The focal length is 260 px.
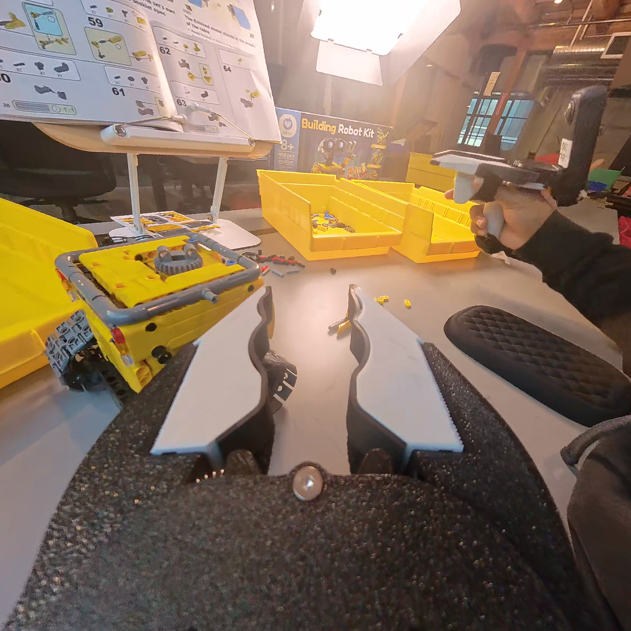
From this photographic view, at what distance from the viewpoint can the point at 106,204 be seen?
210.9cm

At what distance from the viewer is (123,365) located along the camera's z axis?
160 mm

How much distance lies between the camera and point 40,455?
0.174 metres

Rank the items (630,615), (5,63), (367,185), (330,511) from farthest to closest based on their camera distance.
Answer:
1. (367,185)
2. (5,63)
3. (630,615)
4. (330,511)

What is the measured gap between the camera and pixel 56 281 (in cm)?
27.1

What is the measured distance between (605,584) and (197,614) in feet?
0.787

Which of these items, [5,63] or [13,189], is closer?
[5,63]

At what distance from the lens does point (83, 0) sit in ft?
0.927

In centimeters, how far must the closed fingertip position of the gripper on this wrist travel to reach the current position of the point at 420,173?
109.9

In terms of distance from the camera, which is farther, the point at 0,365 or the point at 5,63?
the point at 5,63

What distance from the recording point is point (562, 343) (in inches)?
12.87

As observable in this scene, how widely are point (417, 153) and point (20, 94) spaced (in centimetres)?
106.9

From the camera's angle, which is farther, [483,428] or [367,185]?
[367,185]

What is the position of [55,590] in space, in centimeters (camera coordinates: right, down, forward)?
(-4.1, 4.4, 4.2)

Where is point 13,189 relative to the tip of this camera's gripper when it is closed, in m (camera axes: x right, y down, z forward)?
(-1.657, -0.680, 1.302)

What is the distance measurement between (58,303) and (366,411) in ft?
1.206

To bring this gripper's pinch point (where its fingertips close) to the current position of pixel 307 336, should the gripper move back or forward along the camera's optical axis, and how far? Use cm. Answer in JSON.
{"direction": "forward", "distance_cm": 15.6}

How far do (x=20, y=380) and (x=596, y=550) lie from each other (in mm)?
424

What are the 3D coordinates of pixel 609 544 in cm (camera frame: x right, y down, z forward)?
(17.7, 13.8, 16.0)

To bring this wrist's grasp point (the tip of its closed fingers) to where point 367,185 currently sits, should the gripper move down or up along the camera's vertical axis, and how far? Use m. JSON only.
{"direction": "up", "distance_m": 0.319}

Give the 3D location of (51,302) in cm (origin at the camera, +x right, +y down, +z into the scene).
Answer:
(-29.1, -1.4, 29.2)

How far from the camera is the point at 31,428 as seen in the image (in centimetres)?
18.7

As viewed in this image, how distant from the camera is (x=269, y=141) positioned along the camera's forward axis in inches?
18.73

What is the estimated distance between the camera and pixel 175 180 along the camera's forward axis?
1884 mm

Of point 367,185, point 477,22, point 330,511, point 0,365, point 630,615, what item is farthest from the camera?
point 477,22

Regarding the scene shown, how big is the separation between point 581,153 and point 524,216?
0.273 feet

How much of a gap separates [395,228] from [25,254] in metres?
0.541
